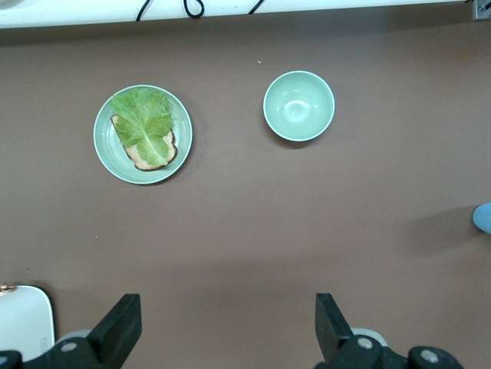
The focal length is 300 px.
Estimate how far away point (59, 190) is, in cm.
61.9
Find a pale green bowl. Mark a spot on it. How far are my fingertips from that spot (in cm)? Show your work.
Where the fingertips would meet: at (229, 300), depth ≈ 16.4 cm
Pale green bowl: at (299, 98), depth ≈ 59.9 cm
Forward = object depth - fingertip depth = 59.9 - 16.4 = 43.5 cm
Right of the fingertips ≈ 11.4 cm
Down from the fingertips ≈ -24.3 cm
Straight-line distance = √(forward² + right² + down²) = √(43.5² + 11.4² + (-24.3)²) = 51.1 cm
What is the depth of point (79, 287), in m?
0.616
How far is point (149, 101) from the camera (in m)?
0.588
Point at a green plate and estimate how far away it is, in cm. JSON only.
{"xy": [110, 150], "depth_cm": 60.4}
